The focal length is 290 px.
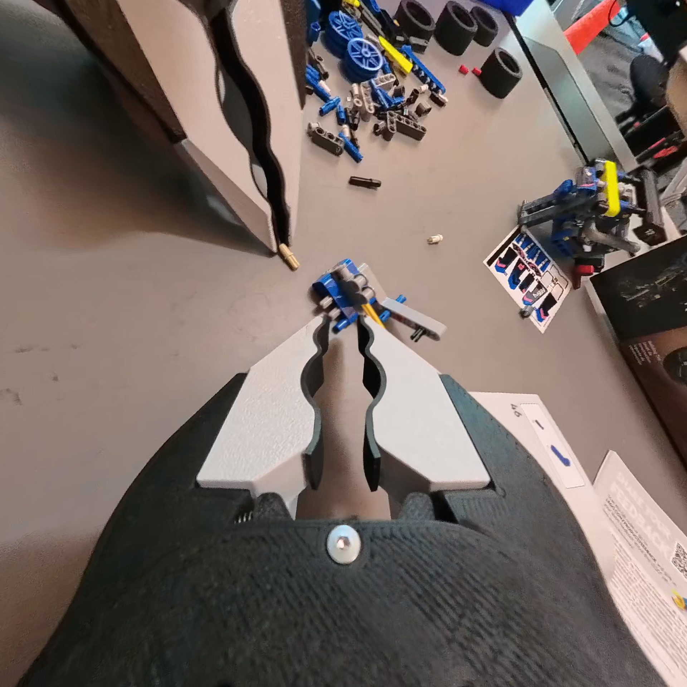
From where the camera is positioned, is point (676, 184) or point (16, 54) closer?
point (16, 54)

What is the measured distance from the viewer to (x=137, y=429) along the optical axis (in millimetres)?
122

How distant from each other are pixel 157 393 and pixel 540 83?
604 mm

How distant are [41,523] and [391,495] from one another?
0.126 m

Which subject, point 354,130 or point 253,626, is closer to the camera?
point 253,626

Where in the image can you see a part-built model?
(594, 215)

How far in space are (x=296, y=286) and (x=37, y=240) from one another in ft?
0.381

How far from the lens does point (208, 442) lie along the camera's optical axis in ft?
0.234

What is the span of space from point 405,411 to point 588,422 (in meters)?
0.239

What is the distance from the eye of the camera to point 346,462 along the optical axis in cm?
15.1

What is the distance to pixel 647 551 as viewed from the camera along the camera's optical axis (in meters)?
0.207

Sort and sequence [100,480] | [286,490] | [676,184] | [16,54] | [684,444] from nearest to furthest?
1. [286,490]
2. [100,480]
3. [16,54]
4. [684,444]
5. [676,184]

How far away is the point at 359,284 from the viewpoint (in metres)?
0.152

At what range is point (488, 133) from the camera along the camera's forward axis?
30.5cm

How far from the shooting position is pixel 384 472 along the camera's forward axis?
72 millimetres

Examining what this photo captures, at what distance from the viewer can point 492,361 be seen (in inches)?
8.33

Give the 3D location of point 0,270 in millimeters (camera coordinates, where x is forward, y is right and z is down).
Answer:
(119, -142, -30)

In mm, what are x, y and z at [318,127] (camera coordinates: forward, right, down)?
(202, -18, -151)
